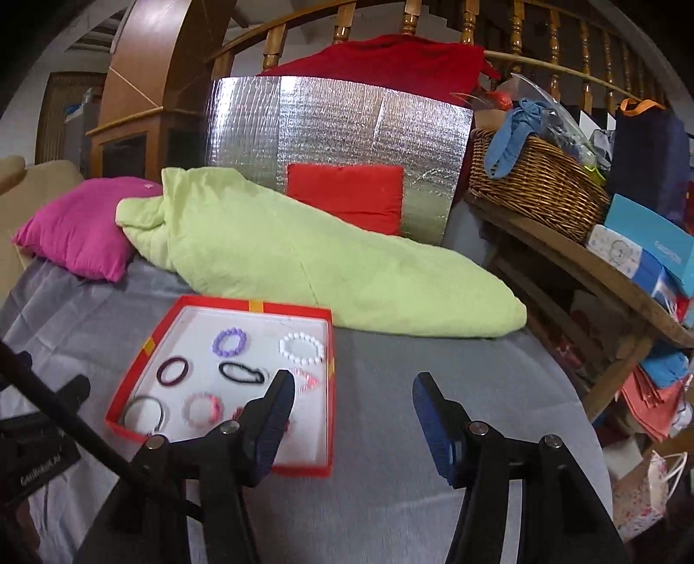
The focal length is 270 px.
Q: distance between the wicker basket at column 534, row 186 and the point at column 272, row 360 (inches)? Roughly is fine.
28
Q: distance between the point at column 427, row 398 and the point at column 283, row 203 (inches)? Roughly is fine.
19
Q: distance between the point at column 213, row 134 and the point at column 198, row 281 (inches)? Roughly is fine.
30
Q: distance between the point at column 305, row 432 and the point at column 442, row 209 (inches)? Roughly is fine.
36
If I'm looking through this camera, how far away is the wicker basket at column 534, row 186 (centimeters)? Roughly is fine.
51
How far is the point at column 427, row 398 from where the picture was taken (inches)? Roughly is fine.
4
